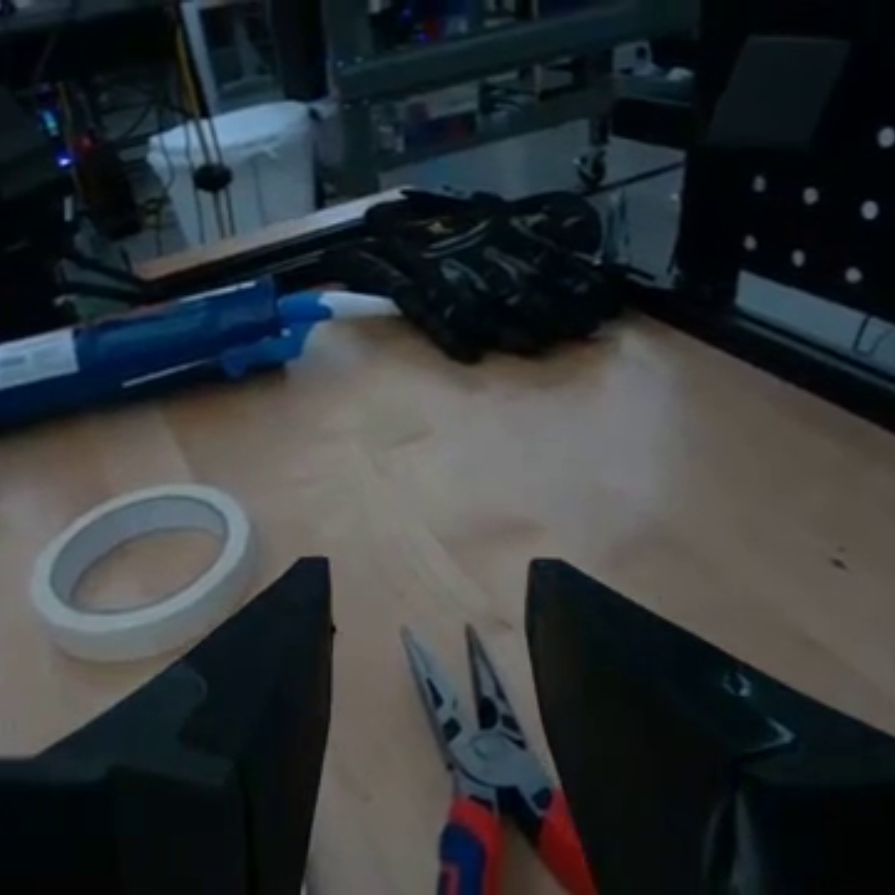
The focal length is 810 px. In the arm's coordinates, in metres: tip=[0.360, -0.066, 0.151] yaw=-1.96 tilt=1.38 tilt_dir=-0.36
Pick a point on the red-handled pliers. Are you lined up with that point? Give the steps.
Red-handled pliers: at (473, 744)
Where the gripper would land, going straight down: below the image
Error right in the image ~ 0.003 m
Error up in the image ~ 0.085 m
Image right, in the arm's axes = (cos(yaw), sin(yaw)) = (cos(-1.96), sin(-1.96)) = (-0.379, -0.925)
Image up, in the arm's axes = (-sin(yaw), cos(yaw)) = (0.925, -0.379)
Move = error right * image right + error up * image up = 0.003 * (-0.379, -0.925) + 0.085 * (0.925, -0.379) = (0.077, -0.035) m
Goal = tip + move = (0.360, -0.066) + (0.077, -0.035) = (0.437, -0.101) m
Length of the move = sqrt(0.077**2 + (-0.035)**2) = 0.085 m
Lined up (within 0.02 m)? 0.085 >= 0.02, so no
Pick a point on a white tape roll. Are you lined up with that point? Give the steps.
White tape roll: at (140, 560)
Where the gripper would land, going straight down: below the image
Error right in the image ~ -0.138 m
Error up in the image ~ 0.216 m
Image right, in the arm's axes = (cos(yaw), sin(yaw)) = (cos(-1.96), sin(-1.96)) = (-0.379, -0.925)
Image up, in the arm's axes = (-sin(yaw), cos(yaw)) = (0.925, -0.379)
Move = error right * image right + error up * image up = -0.138 * (-0.379, -0.925) + 0.216 * (0.925, -0.379) = (0.252, 0.046) m
Goal = tip + move = (0.360, -0.066) + (0.252, 0.046) = (0.612, -0.020) m
Length of the move = sqrt(0.252**2 + 0.046**2) = 0.256 m
Lined up (within 0.02 m)? 0.256 >= 0.02, so no
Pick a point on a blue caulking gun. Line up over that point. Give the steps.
Blue caulking gun: at (21, 394)
Where the gripper would land, going straight down: below the image
Error right in the image ~ -0.236 m
Error up in the image ~ 0.357 m
Image right, in the arm's axes = (cos(yaw), sin(yaw)) = (cos(-1.96), sin(-1.96)) = (-0.379, -0.925)
Image up, in the arm's axes = (-sin(yaw), cos(yaw)) = (0.925, -0.379)
Move = error right * image right + error up * image up = -0.236 * (-0.379, -0.925) + 0.357 * (0.925, -0.379) = (0.420, 0.083) m
Goal = tip + move = (0.360, -0.066) + (0.420, 0.083) = (0.780, 0.017) m
Length of the move = sqrt(0.420**2 + 0.083**2) = 0.428 m
Lined up before moving (within 0.02 m)? 0.428 >= 0.02, so no
